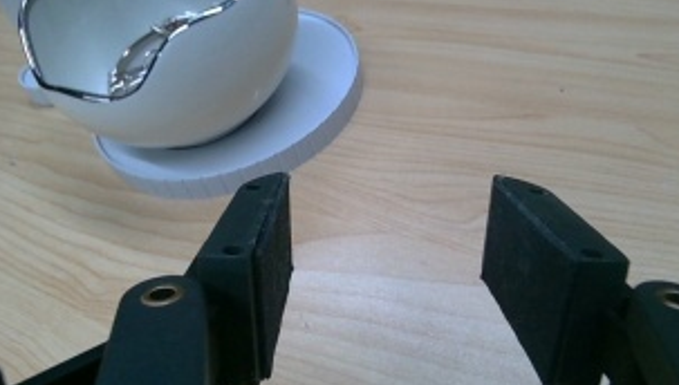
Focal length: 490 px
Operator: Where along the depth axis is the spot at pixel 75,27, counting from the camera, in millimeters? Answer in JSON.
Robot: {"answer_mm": 272}
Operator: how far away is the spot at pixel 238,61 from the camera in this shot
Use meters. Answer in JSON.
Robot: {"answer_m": 0.216}
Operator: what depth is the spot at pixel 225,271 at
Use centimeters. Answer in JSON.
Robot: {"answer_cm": 7.4}
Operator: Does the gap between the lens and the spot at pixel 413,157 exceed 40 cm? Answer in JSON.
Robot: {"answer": false}
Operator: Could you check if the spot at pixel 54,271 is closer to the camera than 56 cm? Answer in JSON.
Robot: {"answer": true}
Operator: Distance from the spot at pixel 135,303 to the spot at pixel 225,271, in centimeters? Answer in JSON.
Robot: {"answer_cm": 1.3}
